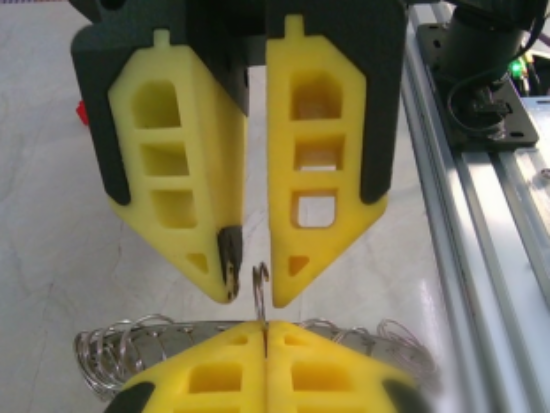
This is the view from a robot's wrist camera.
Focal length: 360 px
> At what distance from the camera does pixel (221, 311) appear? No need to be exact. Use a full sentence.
The distance between the lens and pixel (221, 311) is 245 mm.
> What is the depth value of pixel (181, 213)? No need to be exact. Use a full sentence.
The picture puts pixel (181, 213) at a depth of 90 mm.
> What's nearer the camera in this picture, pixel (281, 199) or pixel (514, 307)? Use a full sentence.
Between pixel (281, 199) and pixel (514, 307), the one that comes first in depth is pixel (281, 199).
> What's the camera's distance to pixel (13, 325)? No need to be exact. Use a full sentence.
In this image, the depth of pixel (13, 325) is roughly 247 mm.
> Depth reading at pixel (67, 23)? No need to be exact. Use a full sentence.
From where the picture was taken, pixel (67, 23) is about 518 mm away.
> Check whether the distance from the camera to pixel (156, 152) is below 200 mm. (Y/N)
Y
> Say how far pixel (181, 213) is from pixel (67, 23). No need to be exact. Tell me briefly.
Straight-line distance, pixel (181, 213) to pixel (67, 23): 580 mm.
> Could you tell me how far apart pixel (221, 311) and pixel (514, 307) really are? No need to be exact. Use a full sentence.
From pixel (221, 311) to pixel (514, 307) it is 189 mm.
